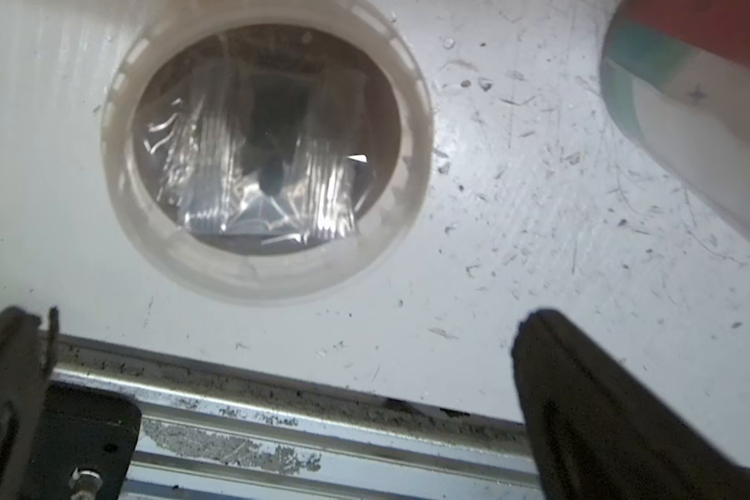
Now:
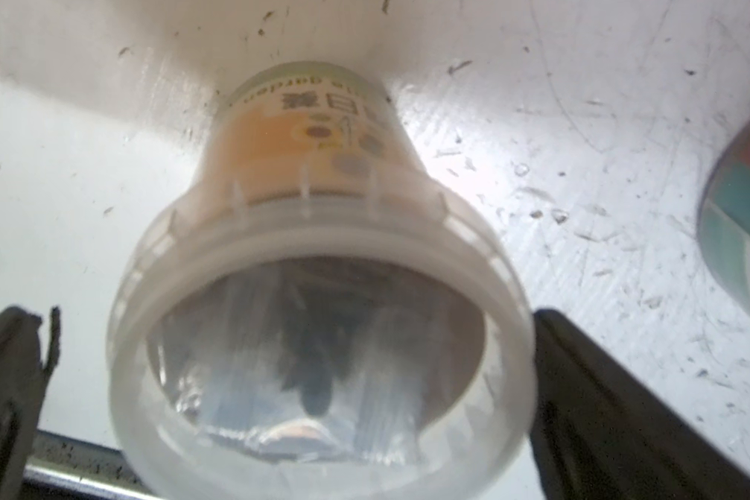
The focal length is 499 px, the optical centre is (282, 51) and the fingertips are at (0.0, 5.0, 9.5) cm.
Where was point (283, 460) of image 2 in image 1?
[250, 249]
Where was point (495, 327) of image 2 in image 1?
[407, 110]
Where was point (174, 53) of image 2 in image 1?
out of view
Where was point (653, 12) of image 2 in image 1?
out of view
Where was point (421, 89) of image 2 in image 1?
out of view
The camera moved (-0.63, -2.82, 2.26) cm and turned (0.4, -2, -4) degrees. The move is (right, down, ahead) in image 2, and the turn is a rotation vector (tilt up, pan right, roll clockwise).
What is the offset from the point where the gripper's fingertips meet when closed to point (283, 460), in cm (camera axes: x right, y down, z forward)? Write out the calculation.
Match in image 1: (250, 249)
Lens distortion: small
Corrected for the turn = (250, 249) rotated by (-0.4, 2, 4) degrees = (254, 251)
Shift in y = 251 - 460 = -209 px
Pixels from centre = 251 - 51 = 200 px
Depth = (focal length * move down - pixels from centre * move ahead) / shift = (499 * (-2.82) - 200 * 2.26) / (-209) = (-1407.18 - 452) / (-209) = -1859.18 / (-209) = 8.9 cm
Right of the camera ~ 0.0 cm
Down from the camera ~ 6.8 cm
From the fingertips = (right, down, depth) - fingertips = (0.0, 6.8, 8.9) - (0.0, 5.0, 9.5) = (0.0, 1.8, -0.6) cm
Would closing now pinch that exact spot? maybe
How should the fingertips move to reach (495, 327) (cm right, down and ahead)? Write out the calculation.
Match in image 1: (407, 110)
Lens distortion: small
Corrected for the turn = (407, 110) rotated by (-0.4, 2, 4) degrees = (421, 123)
Shift in y = 123 - 327 = -204 px
Pixels from centre = 123 - 51 = 72 px
Depth = (focal length * move down - pixels from centre * move ahead) / shift = (499 * (-2.82) - 72 * 2.26) / (-204) = (-1407.18 - 162.72) / (-204) = -1569.9 / (-204) = 7.7 cm
Right of the camera ~ 3.3 cm
Down from the camera ~ 4.0 cm
From the fingertips = (right, down, depth) - fingertips = (3.3, 4.0, 7.7) - (0.0, 5.0, 9.5) = (3.3, -1.0, -1.8) cm
Would closing now pinch that exact spot? maybe
